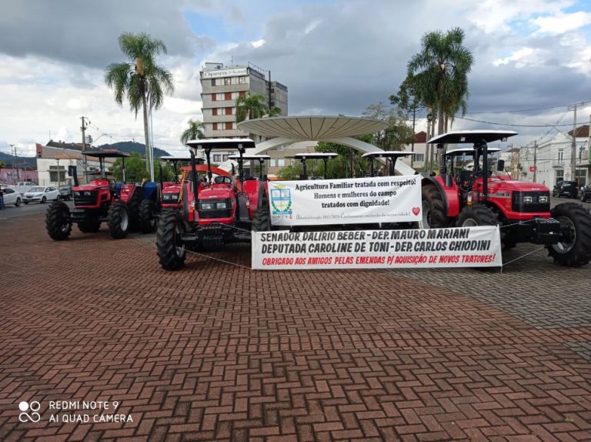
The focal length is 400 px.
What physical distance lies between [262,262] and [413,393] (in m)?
4.77

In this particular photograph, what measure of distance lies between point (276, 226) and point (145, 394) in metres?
5.82

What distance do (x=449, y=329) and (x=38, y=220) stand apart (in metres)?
20.6

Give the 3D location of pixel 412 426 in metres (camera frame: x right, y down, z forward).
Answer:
(0.87, 1.52, 2.96)

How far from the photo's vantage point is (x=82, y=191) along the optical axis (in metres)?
12.3

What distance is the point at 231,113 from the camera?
70000 mm

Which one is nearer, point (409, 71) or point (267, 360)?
point (267, 360)

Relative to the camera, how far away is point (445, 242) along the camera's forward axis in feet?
24.6

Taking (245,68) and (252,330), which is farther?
(245,68)

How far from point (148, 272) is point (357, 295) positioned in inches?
167

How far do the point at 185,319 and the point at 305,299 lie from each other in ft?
5.76

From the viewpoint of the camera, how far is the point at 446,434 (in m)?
2.86

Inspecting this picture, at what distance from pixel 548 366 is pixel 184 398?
3.38 m

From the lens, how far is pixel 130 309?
18.6ft

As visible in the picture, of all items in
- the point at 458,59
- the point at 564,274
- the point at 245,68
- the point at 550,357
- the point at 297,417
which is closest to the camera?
the point at 297,417

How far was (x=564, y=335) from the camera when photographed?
14.9 ft

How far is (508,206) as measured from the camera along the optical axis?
791 cm

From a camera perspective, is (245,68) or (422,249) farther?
(245,68)

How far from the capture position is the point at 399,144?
42.2 metres

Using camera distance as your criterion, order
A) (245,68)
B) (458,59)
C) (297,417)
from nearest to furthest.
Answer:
1. (297,417)
2. (458,59)
3. (245,68)

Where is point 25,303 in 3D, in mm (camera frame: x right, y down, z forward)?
(-4062, 1234, 6047)

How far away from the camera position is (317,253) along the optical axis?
7.66 meters

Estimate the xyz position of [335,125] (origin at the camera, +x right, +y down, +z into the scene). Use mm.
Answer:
(2656, -6420, 26906)
